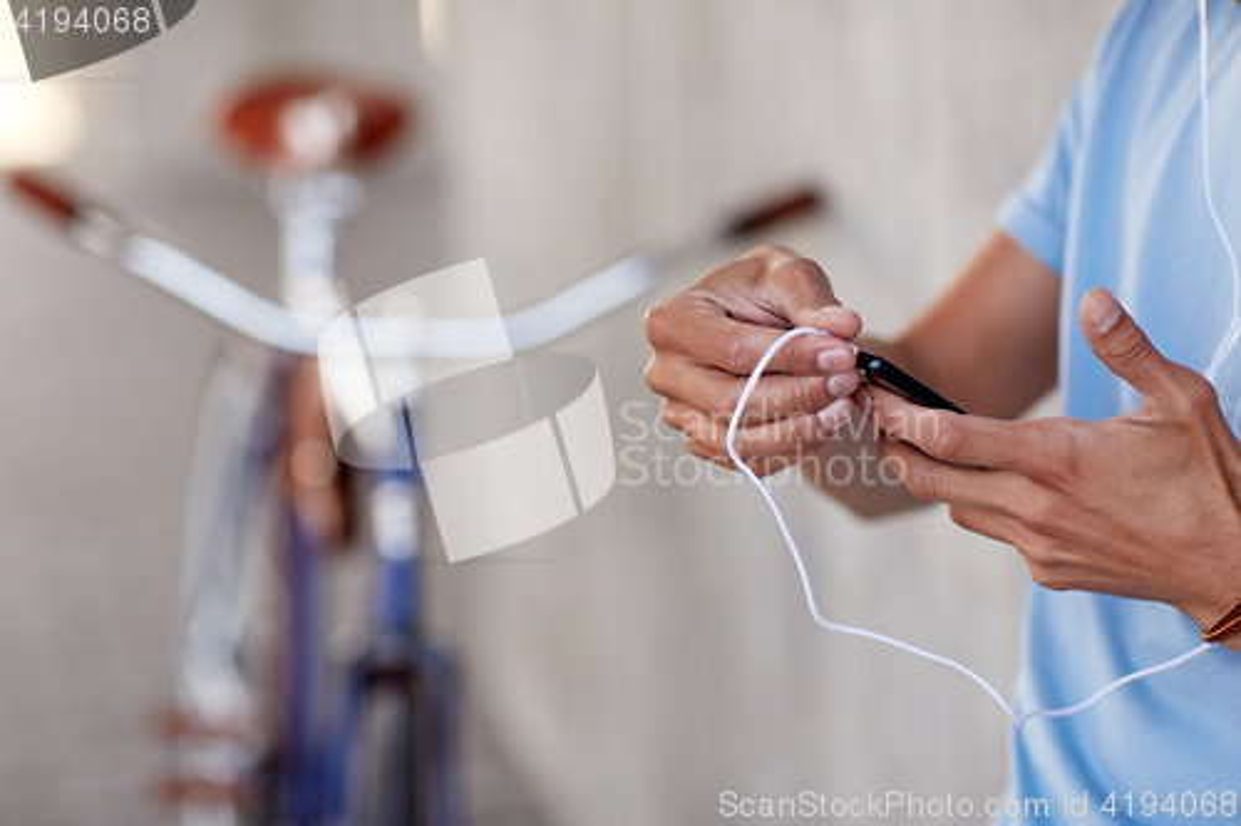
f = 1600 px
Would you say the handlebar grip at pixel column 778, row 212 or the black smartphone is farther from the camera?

The handlebar grip.

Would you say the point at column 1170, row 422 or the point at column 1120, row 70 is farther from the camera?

The point at column 1120, row 70.

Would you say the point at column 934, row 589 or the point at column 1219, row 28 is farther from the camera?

The point at column 934, row 589.

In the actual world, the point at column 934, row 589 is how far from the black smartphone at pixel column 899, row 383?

About 0.428 m.

